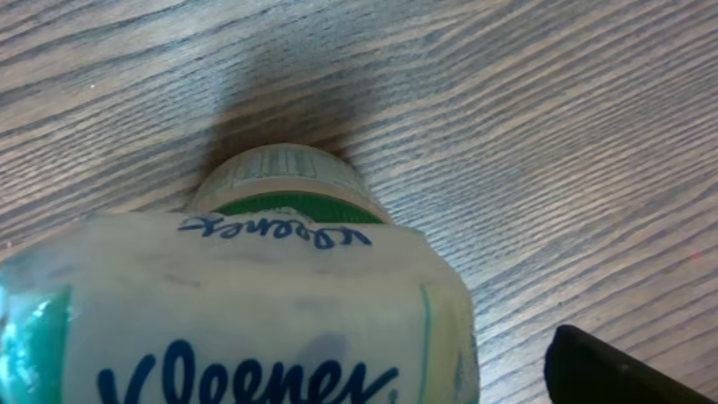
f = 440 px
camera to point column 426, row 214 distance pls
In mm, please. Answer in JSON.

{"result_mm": 164}

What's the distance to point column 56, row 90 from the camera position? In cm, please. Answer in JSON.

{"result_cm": 13.0}

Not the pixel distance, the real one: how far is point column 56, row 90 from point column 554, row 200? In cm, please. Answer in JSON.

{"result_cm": 17.6}

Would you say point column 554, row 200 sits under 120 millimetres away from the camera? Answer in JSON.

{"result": false}

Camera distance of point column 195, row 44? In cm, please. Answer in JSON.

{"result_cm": 13.3}

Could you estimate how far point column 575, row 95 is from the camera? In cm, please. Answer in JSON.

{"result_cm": 16.0}

